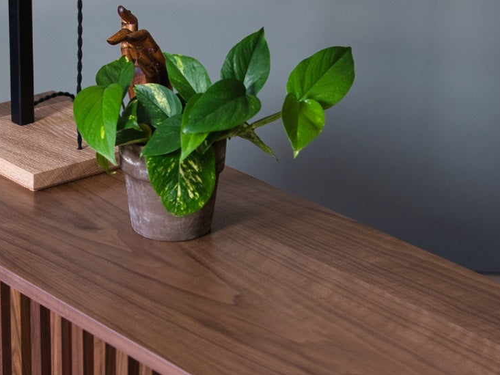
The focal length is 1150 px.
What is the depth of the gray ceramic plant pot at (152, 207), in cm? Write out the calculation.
Edges: (120, 166), (224, 166)
Physical span: about 14.5 cm
Span in the image = 224 - 120 = 104 px
Distance = focal length * physical span / span in the image = 1150 * 14.5 / 104 = 160.3 cm
